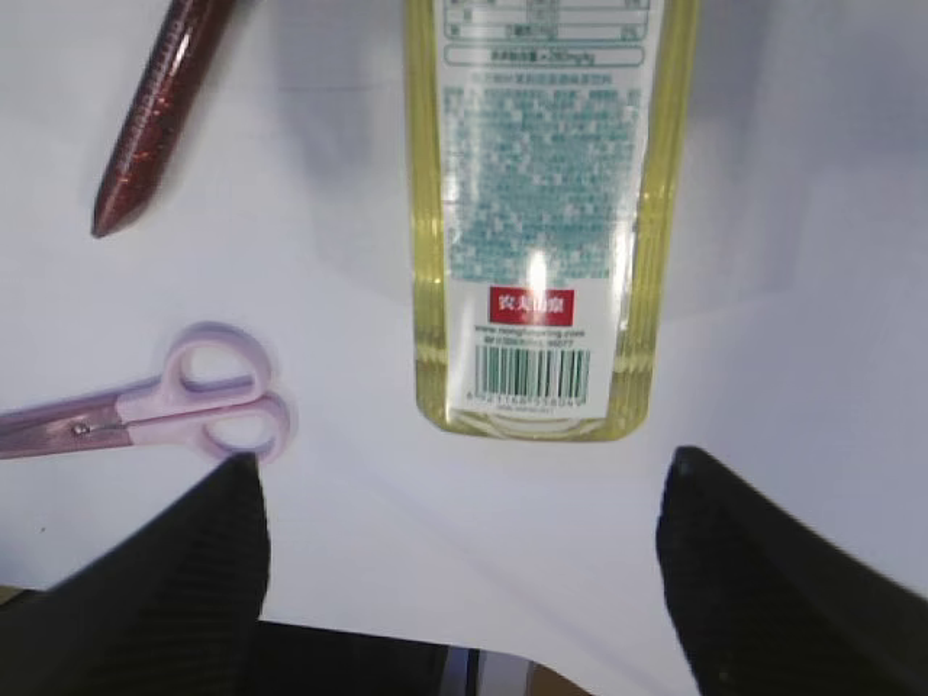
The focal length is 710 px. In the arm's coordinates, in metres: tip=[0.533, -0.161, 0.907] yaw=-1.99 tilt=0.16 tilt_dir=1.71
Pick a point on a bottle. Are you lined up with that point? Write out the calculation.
Bottle: at (532, 216)
Spot straight below the gripper: (482, 343)
Gap right in the image ≈ 0.009 m
Gap up in the image ≈ 0.030 m
Image right, in the arm's axes = (cos(yaw), sin(yaw)) = (cos(-1.99), sin(-1.99)) = (-0.407, -0.913)
Image up, in the arm's axes = (-sin(yaw), cos(yaw)) = (0.913, -0.407)
Move = gap right × image right + gap up × image up = 0.009 × (-0.407, -0.913) + 0.030 × (0.913, -0.407) = (0.024, -0.020) m
Target = tip + move = (0.533, -0.161) + (0.024, -0.020) = (0.557, -0.181) m
Distance to move = √(0.024² + (-0.020)²) = 0.031 m
Lined up (within 0.02 m)? 0.031 ≥ 0.02, so no
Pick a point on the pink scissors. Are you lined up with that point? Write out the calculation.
Pink scissors: at (158, 406)
Spot straight below the gripper: (482, 343)
Gap right in the image ≈ -0.115 m
Gap up in the image ≈ -0.066 m
Image right, in the arm's axes = (cos(yaw), sin(yaw)) = (cos(-1.99), sin(-1.99)) = (-0.407, -0.913)
Image up, in the arm's axes = (-sin(yaw), cos(yaw)) = (0.913, -0.407)
Move = gap right × image right + gap up × image up = -0.115 × (-0.407, -0.913) + (-0.066) × (0.913, -0.407) = (-0.013, 0.132) m
Target = tip + move = (0.533, -0.161) + (-0.013, 0.132) = (0.520, -0.029) m
Distance to move = √((-0.013)² + 0.132²) = 0.133 m
Lined up (within 0.02 m)? 0.133 ≥ 0.02, so no
